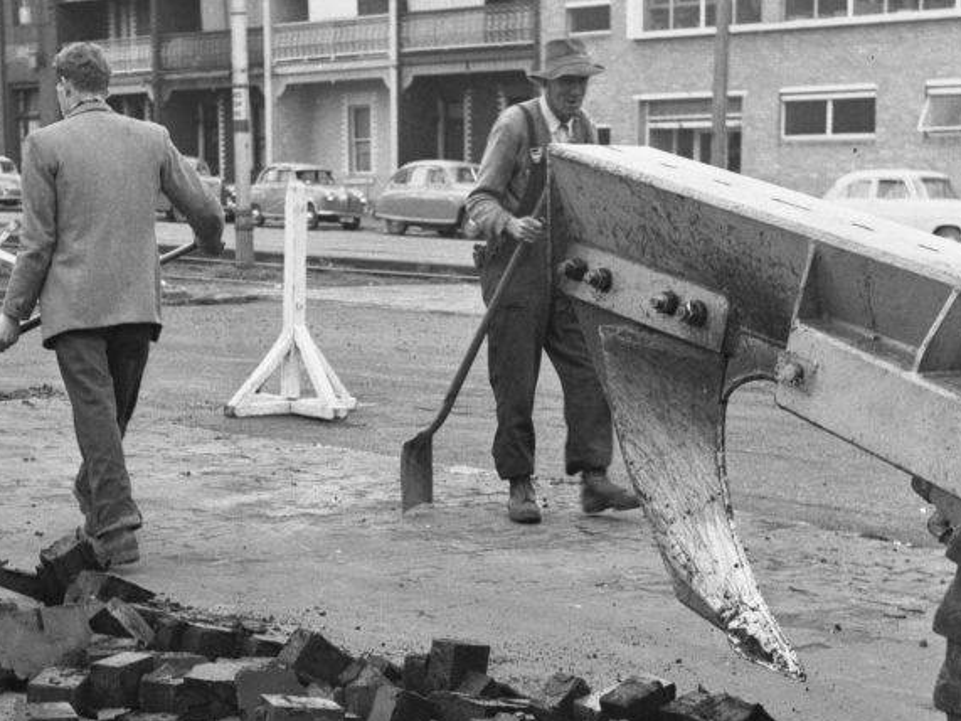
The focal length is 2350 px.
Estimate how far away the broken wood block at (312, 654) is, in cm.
590.6
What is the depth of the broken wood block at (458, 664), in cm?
575.4
